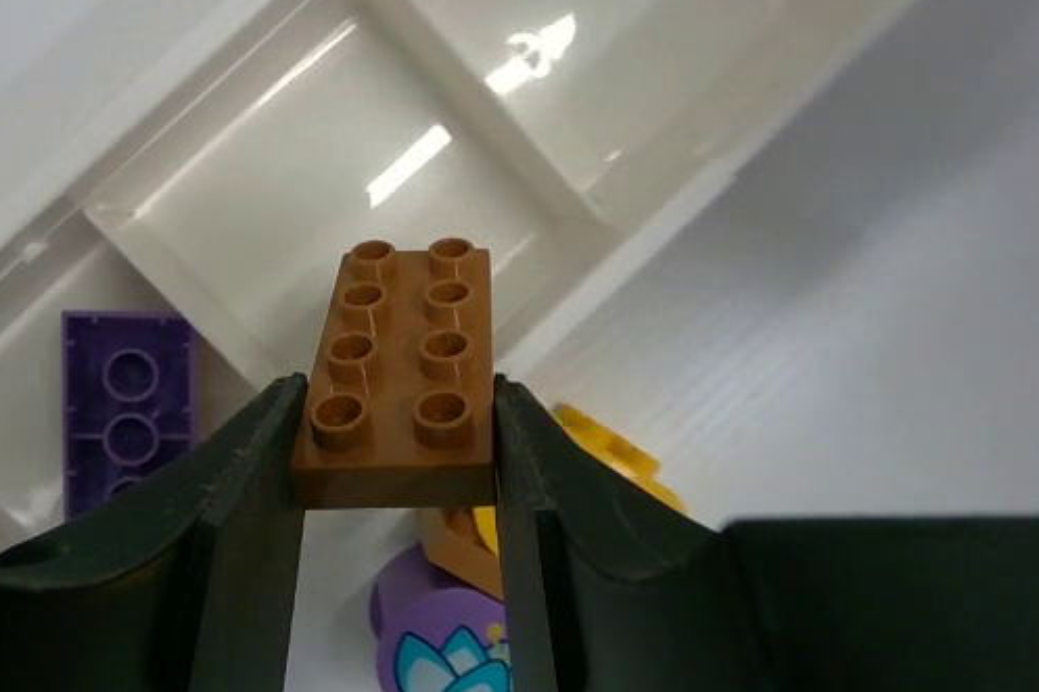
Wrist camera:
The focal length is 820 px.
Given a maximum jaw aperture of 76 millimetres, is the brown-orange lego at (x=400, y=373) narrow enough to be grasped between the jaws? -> Yes
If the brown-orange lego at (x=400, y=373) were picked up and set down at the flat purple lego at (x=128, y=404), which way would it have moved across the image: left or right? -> Left
